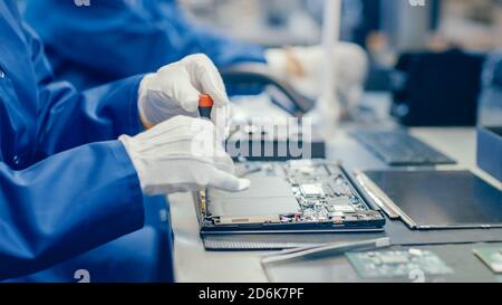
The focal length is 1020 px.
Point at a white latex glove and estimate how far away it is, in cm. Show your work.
Pixel: (181, 158)
Edge pixels: (118, 139), (249, 181)
Apparent size = √((249 − 118)² + (181 − 139)²) = 138 px
Real size ≈ 19.2 cm
Depth = focal length × real size / apparent size = 1020 × 19.2 / 138 = 141.9 cm
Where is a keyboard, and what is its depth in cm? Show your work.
Pixel: (401, 149)
Edge pixels: (351, 134), (454, 163)
Apparent size = √((454 − 351)² + (163 − 134)²) = 107 px
Real size ≈ 19.4 cm
Depth = focal length × real size / apparent size = 1020 × 19.4 / 107 = 184.9 cm
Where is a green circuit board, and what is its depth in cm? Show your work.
Pixel: (397, 264)
Edge pixels: (350, 263), (452, 269)
Apparent size = √((452 − 350)² + (269 − 263)²) = 102 px
Real size ≈ 13.4 cm
Depth = focal length × real size / apparent size = 1020 × 13.4 / 102 = 134.0 cm
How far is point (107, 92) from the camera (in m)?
1.838
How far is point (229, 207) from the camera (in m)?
1.472
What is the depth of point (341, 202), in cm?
148.5
